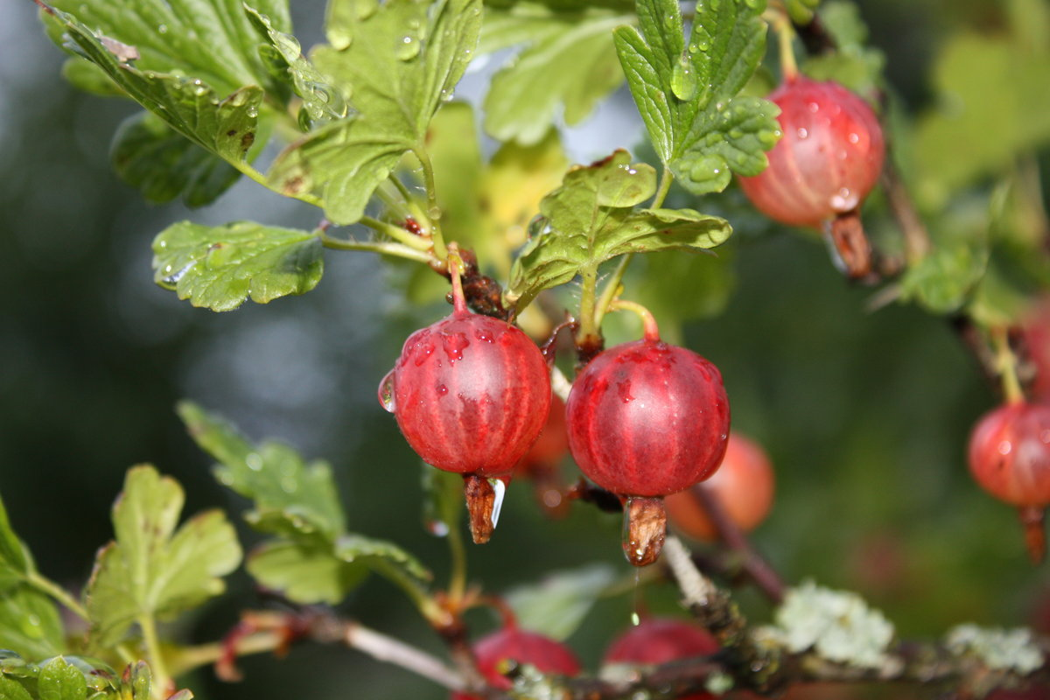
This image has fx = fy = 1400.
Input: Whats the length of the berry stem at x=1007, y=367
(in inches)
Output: 0.6 in.
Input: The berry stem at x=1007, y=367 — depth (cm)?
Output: 25.4 cm.
